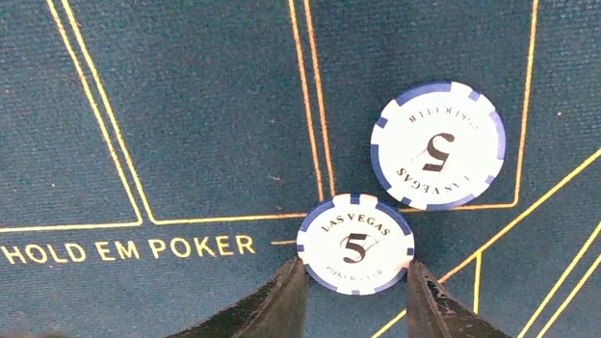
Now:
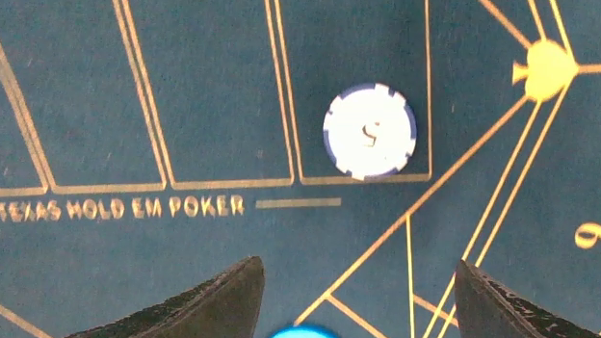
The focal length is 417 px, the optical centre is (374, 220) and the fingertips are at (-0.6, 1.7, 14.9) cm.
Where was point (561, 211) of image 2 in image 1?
out of view
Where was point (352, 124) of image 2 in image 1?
[413, 140]
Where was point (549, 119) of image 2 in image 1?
out of view
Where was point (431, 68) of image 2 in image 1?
[533, 62]
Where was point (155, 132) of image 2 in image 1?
[119, 155]
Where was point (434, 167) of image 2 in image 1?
[523, 192]
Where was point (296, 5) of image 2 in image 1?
out of view
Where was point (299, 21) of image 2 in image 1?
out of view
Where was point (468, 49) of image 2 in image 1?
[593, 30]
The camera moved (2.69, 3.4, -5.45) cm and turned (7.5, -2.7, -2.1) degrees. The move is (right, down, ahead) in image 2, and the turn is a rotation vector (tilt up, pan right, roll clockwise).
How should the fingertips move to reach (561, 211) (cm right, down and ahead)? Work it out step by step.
In image 1: out of view, so can't triangulate
Depth by eye ~ 18.7 cm
Right of the camera = (x - centre x) * depth / focal length = (561 - 374) * 18.7 / 417 = 8.4 cm
Down from the camera = (y - centre y) * depth / focal length = (211 - 220) * 18.7 / 417 = -0.4 cm
From the fingertips = (right, down, depth) - fingertips = (8.4, -0.4, 18.7) - (-0.6, 1.7, 14.9) = (9.0, -2.1, 3.8) cm
Between the fingers? no
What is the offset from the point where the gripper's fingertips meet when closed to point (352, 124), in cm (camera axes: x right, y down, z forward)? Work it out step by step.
In image 1: (413, 140)
Lens distortion: small
Corrected for the turn = (413, 140) rotated by (-7.5, 2.7, 2.1) degrees = (434, 197)
Parallax in x = 434 - 352 = 82 px
Pixels from centre = 434 - 374 = 60 px
Depth = (focal length * move right - pixels from centre * move ahead) / parallax = (417 * 2.69 - 60 * (-5.45)) / 82 = (1121.73 - (-327)) / 82 = 1448.73 / 82 = 17.7 cm
Right of the camera = (x - centre x) * depth / focal length = (352 - 374) * 17.7 / 417 = -0.9 cm
Down from the camera = (y - centre y) * depth / focal length = (124 - 220) * 17.7 / 417 = -4.1 cm
From the fingertips = (right, down, depth) - fingertips = (-0.9, -4.1, 17.7) - (-0.6, 1.7, 14.9) = (-0.3, -5.8, 2.8) cm
Between the fingers? no
